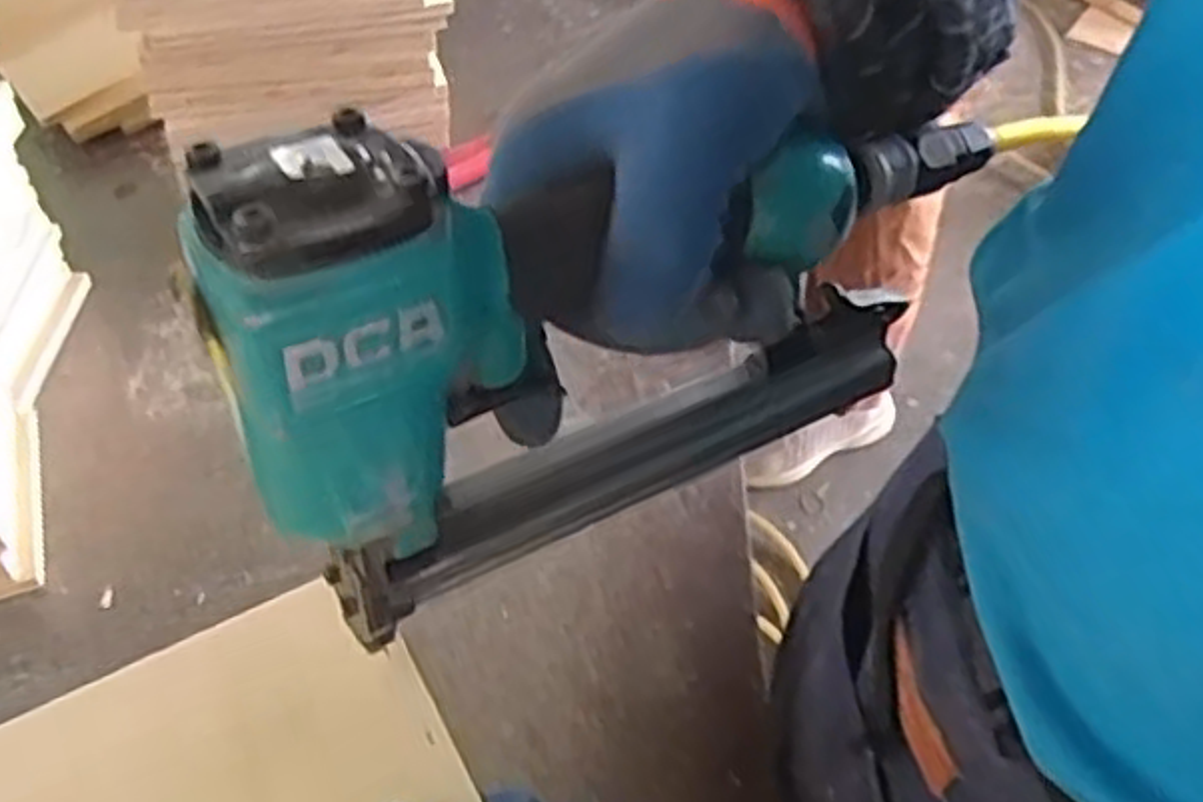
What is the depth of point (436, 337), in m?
0.31
